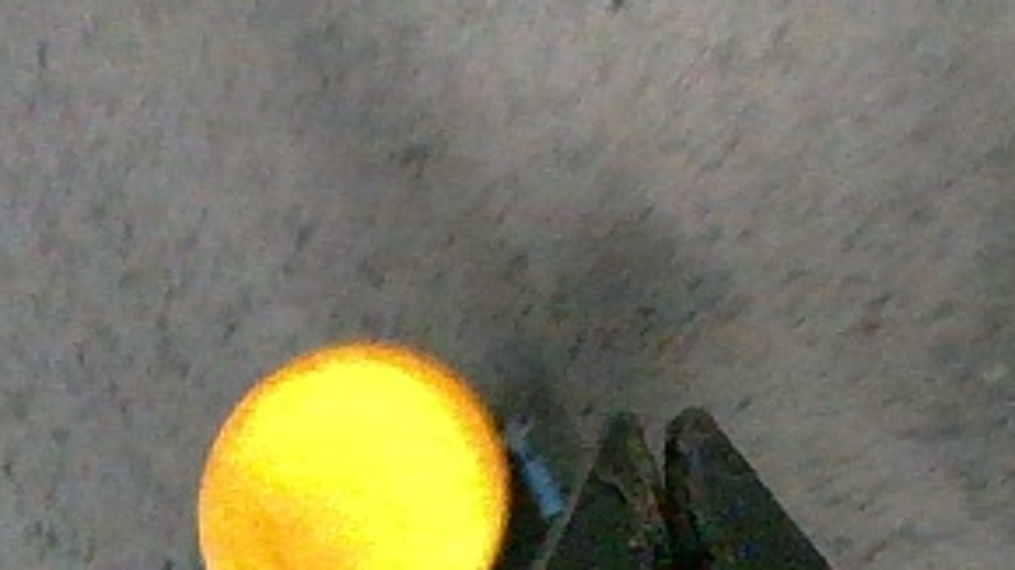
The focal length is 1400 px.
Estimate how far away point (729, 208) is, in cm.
24.8
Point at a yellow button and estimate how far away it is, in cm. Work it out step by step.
Position in the image: (355, 477)
Endpoints: (201, 507), (509, 507)
Apparent span = 509 - 201 = 308 px
Actual span ≈ 3.7 cm
Distance = focal length × actual span / apparent span = 1400 × 3.7 / 308 = 16.8 cm
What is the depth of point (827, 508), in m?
0.225
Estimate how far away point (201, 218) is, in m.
0.265
